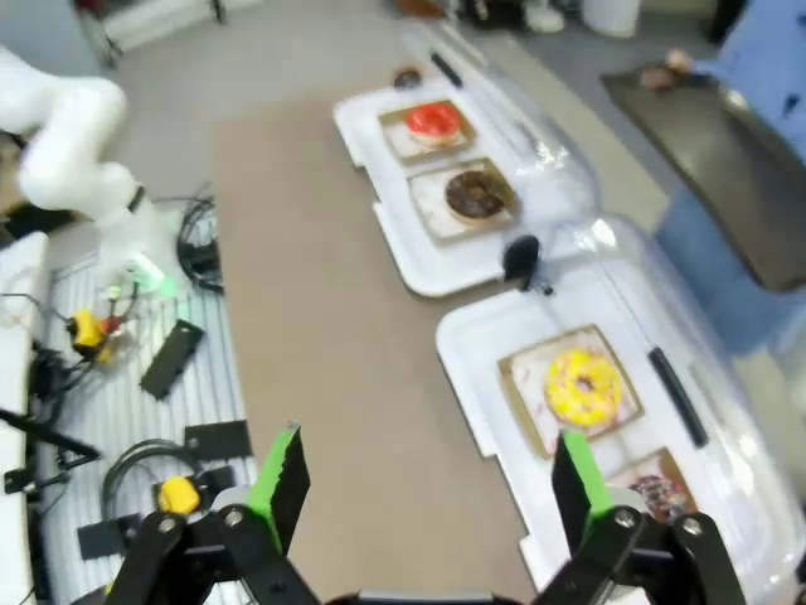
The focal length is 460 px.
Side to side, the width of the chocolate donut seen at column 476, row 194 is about 0.094 meters.
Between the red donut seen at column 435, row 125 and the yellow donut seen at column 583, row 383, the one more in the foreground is the yellow donut.
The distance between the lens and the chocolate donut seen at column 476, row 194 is 0.655 meters.
